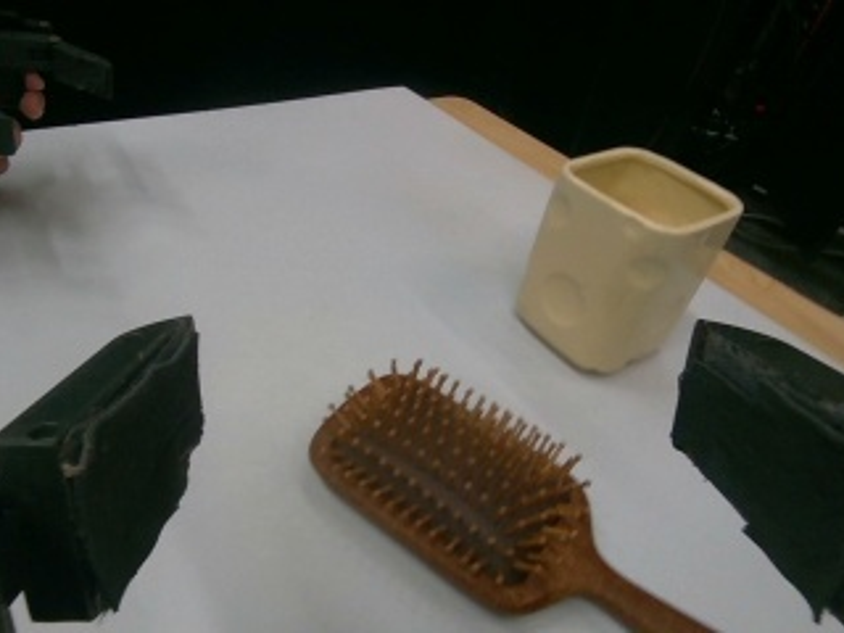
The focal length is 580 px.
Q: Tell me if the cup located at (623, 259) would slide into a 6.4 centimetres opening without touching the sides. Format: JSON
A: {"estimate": false}
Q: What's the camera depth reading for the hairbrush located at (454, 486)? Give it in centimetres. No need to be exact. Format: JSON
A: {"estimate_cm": 25}
